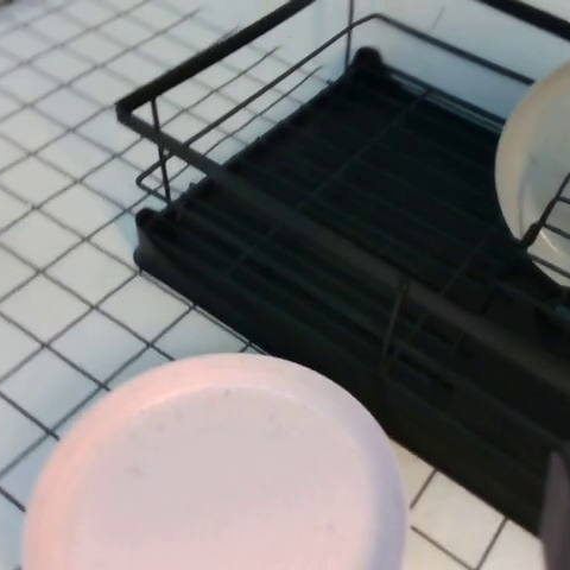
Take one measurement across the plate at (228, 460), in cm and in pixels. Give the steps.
Real size ≈ 19.2 cm
Edge pixels: (49, 462), (396, 462)
Size in pixels = 396 - 49 = 347 px
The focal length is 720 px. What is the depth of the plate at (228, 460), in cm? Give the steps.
Depth = focal length · real size / size in pixels = 720 · 19.2 / 347 = 39.8 cm
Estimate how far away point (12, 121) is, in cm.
61.8
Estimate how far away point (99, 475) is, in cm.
40.4
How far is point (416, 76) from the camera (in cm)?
69.6
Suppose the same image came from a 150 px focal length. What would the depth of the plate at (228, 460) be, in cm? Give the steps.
Depth = focal length · real size / size in pixels = 150 · 19.2 / 347 = 8.3 cm
